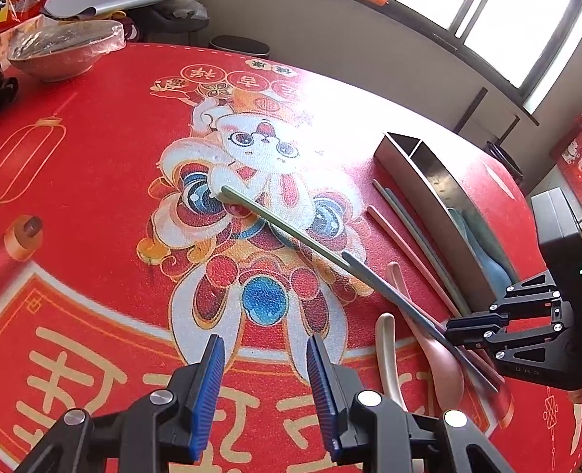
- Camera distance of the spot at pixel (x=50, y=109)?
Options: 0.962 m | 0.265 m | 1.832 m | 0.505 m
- 0.265 m
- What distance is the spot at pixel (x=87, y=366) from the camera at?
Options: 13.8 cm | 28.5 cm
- 13.8 cm
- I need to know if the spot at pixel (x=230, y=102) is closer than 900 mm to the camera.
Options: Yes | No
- Yes
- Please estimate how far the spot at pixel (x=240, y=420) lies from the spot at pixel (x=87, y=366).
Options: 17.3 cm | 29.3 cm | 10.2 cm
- 10.2 cm
